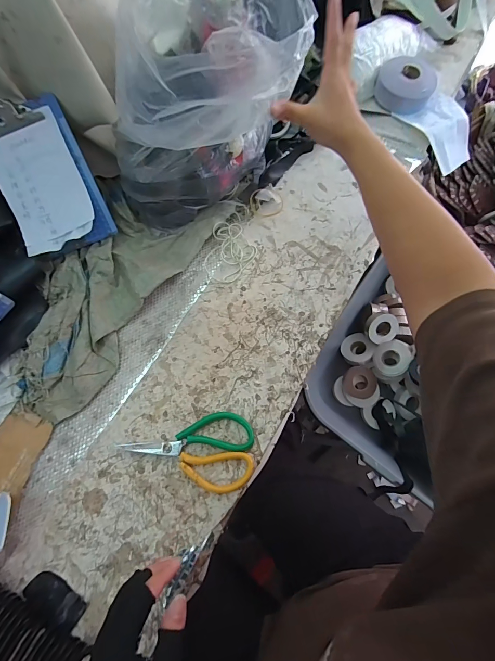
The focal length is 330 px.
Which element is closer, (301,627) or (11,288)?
(301,627)

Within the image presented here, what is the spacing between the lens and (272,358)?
51.4 cm

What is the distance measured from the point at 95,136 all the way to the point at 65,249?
0.672 feet

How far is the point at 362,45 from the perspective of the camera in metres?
0.69

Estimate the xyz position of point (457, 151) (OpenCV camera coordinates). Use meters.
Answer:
(0.456, -0.387, 0.706)

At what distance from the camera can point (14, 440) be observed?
481 millimetres

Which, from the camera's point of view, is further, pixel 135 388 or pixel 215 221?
pixel 215 221

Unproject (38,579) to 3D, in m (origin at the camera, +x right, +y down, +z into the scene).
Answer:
(-0.266, 0.317, 0.415)

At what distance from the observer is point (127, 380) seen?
1.679ft

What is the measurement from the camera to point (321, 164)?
662mm

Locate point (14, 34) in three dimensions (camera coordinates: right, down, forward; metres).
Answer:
(-0.313, -0.397, 0.437)

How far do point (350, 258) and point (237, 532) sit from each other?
51.9 cm

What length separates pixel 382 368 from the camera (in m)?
0.83

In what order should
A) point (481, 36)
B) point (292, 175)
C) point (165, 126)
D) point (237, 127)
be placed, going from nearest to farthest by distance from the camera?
point (165, 126)
point (237, 127)
point (292, 175)
point (481, 36)

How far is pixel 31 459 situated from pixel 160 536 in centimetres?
22.1

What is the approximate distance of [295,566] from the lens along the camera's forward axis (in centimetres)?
53.9

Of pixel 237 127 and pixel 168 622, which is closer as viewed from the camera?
pixel 168 622

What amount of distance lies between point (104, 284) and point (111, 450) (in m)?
0.27

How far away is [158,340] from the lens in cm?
53.7

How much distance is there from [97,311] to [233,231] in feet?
0.91

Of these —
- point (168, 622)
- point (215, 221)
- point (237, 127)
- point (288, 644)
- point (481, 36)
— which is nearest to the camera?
point (168, 622)

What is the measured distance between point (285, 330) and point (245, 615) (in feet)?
1.50

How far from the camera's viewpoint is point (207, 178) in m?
0.54
